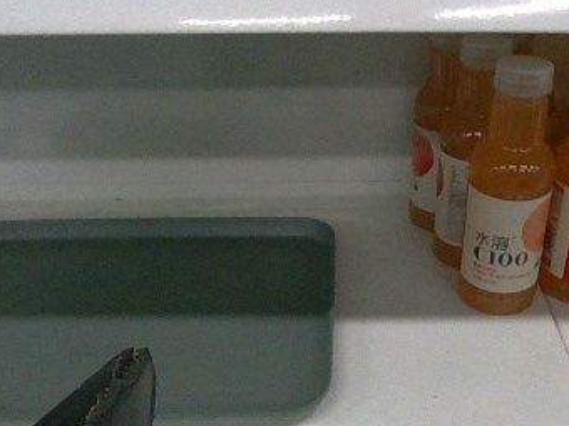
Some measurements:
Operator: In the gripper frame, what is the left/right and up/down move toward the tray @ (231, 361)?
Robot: Left by 10.0 cm, down by 25.7 cm.
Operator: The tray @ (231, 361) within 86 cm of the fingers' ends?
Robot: Yes.
